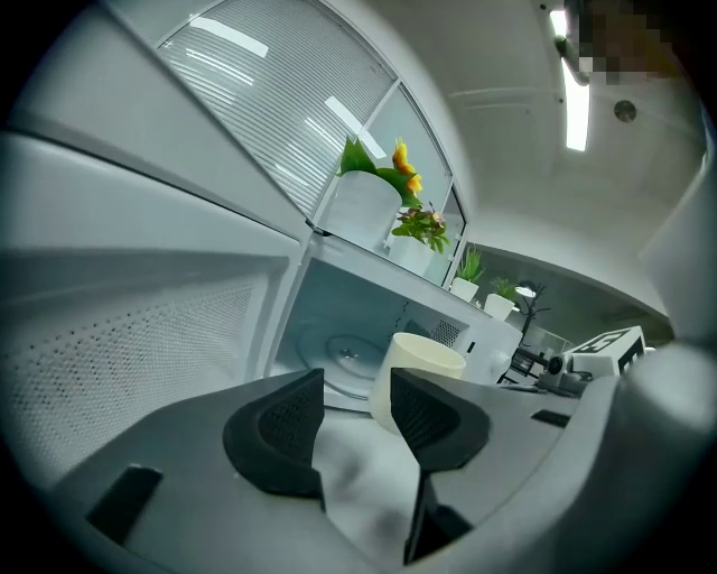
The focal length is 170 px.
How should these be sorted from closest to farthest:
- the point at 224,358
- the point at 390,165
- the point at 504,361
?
the point at 224,358, the point at 504,361, the point at 390,165

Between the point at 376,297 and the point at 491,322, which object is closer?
the point at 491,322

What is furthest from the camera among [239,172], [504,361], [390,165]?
[390,165]

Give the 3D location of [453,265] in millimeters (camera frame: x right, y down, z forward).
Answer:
(1318, -304, 2189)

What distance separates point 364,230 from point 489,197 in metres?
2.98

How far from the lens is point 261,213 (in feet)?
0.23

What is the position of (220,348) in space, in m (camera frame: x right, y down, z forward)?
(-0.093, 0.041, 0.091)

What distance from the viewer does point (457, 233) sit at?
2.12m

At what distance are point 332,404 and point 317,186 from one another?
861 mm

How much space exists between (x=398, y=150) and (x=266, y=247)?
23.2 cm

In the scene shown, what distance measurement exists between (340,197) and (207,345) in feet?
0.75

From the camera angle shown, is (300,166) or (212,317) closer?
(212,317)

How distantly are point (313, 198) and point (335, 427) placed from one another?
0.86m

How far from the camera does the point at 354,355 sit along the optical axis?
36.6 centimetres

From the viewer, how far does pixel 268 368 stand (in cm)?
19.4

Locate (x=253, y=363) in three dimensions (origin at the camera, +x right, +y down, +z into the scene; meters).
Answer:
(-0.107, 0.079, 0.147)

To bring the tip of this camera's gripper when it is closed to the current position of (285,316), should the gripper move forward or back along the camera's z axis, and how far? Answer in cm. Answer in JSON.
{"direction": "forward", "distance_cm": 8.0}

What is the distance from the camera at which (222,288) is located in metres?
0.08

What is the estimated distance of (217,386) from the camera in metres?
0.10

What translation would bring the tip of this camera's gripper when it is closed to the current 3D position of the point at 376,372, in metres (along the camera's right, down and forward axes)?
(0.029, 0.128, 0.222)

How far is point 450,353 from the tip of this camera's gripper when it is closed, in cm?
10.2

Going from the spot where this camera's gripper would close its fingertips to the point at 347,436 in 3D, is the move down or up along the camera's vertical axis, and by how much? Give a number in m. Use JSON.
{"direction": "down", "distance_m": 0.166}

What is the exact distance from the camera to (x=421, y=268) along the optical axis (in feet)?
1.04

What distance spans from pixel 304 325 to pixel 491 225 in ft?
9.08

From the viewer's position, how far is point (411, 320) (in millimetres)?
428

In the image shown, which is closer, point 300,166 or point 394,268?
point 394,268

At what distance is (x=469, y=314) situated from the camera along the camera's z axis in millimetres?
250
